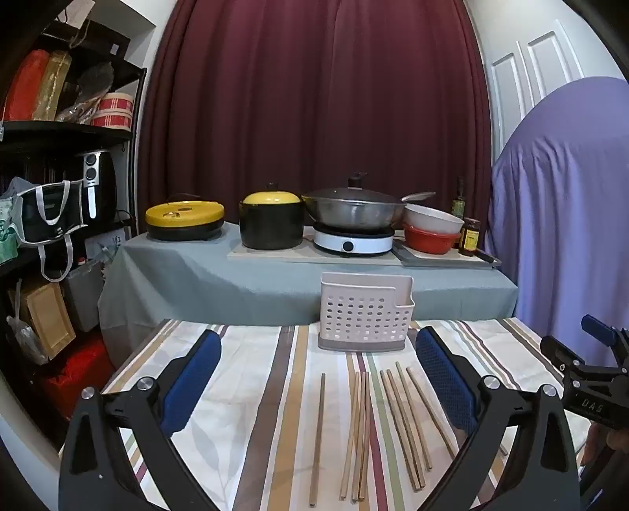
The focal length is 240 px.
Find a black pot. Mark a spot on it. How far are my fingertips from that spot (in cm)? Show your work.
Where the fingertips would meet: pixel (317, 326), depth ≈ 13.1 cm
Black pot: pixel (271, 217), depth ≈ 68.9 cm
Ahead = object depth − fingertip depth = 68.9 − 13.1 = 55.8 cm
Right of the fingertips ≈ -13.5 cm
Down from the fingertips ≈ -17.3 cm
Straight-line distance = √(ahead² + right² + down²) = √(55.8² + (-13.5)² + (-17.3)²) = 60.0 cm
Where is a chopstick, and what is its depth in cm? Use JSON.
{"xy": [322, 394], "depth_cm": 35.0}
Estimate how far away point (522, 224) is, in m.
0.647
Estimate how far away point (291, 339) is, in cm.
50.1
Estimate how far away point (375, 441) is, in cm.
25.7
